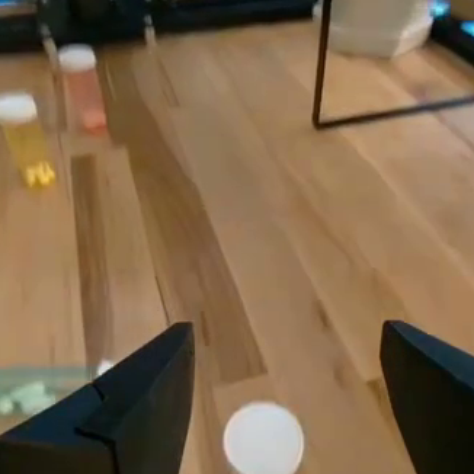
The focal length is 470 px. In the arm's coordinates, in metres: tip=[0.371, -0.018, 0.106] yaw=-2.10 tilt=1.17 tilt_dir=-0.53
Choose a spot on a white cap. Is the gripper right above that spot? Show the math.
White cap: pixel (262, 439)
Going straight down, the gripper lands at: (286, 448)
Gap right in the image ≈ -0.007 m
Gap up in the image ≈ 0.003 m
Image right, in the arm's axes = (cos(yaw), sin(yaw)) = (cos(-2.10), sin(-2.10)) = (-0.505, -0.863)
Image up, in the arm's axes = (-sin(yaw), cos(yaw)) = (0.863, -0.505)
Move = gap right × image right + gap up × image up = -0.007 × (-0.505, -0.863) + 0.003 × (0.863, -0.505) = (0.006, 0.005) m
Target = tip + move = (0.371, -0.018) + (0.006, 0.005) = (0.377, -0.013) m
Length of the move = √(0.006² + 0.005²) = 0.008 m
Lined up (within 0.02 m)? 0.008 < 0.02, so yes
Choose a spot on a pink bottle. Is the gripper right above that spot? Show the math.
Pink bottle: pixel (74, 55)
Going straight down, the gripper lands at: (286, 448)
Gap right in the image ≈ -0.148 m
Gap up in the image ≈ 0.305 m
Image right, in the arm's axes = (cos(yaw), sin(yaw)) = (cos(-2.10), sin(-2.10)) = (-0.505, -0.863)
Image up, in the arm's axes = (-sin(yaw), cos(yaw)) = (0.863, -0.505)
Move = gap right × image right + gap up × image up = -0.148 × (-0.505, -0.863) + 0.305 × (0.863, -0.505) = (0.338, -0.026) m
Target = tip + move = (0.371, -0.018) + (0.338, -0.026) = (0.709, -0.044) m
Length of the move = √(0.338² + (-0.026)²) = 0.339 m
Lined up (within 0.02 m)? 0.339 ≥ 0.02, so no
